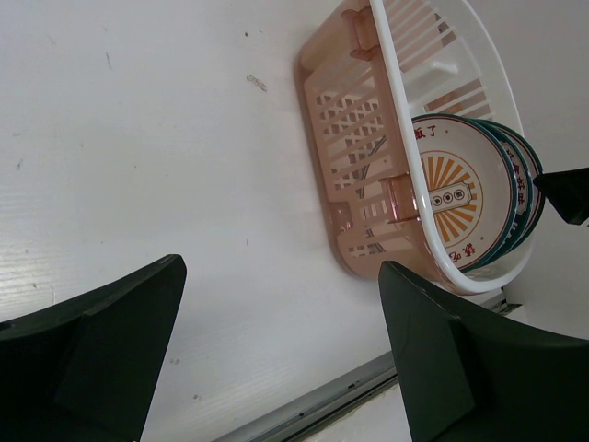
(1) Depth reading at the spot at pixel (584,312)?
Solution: 72.5 cm
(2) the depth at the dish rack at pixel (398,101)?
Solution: 34.9 cm
